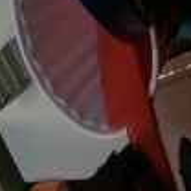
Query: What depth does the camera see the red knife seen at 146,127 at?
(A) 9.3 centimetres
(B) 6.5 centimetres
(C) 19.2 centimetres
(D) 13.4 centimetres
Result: D
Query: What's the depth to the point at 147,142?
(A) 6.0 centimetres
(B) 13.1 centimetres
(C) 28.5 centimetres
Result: B
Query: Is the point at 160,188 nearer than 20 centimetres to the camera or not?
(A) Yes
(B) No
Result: A
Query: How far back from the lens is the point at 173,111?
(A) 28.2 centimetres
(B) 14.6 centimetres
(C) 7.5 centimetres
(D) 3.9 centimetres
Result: A
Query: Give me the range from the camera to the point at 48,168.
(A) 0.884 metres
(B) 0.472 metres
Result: B
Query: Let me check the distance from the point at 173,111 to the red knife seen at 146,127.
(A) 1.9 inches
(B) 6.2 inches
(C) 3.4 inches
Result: B
